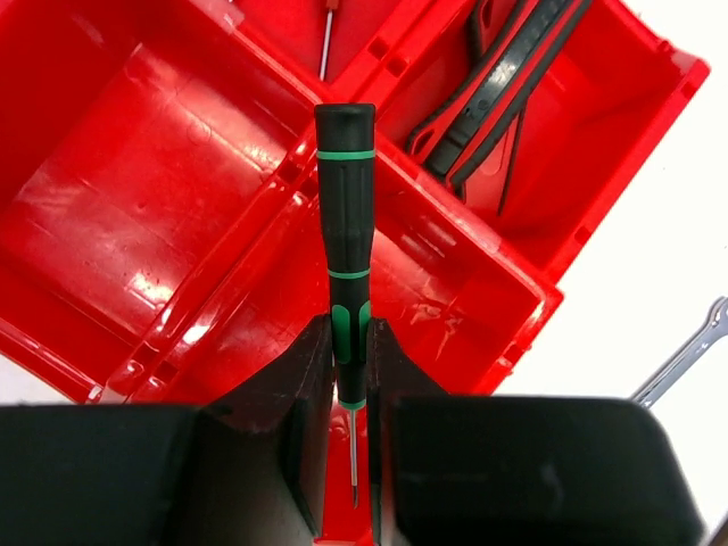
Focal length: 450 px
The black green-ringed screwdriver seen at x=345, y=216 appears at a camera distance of 11.3 cm.
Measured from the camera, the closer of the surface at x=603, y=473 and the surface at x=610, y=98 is the surface at x=603, y=473.
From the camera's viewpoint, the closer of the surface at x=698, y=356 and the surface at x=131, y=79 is the surface at x=131, y=79.
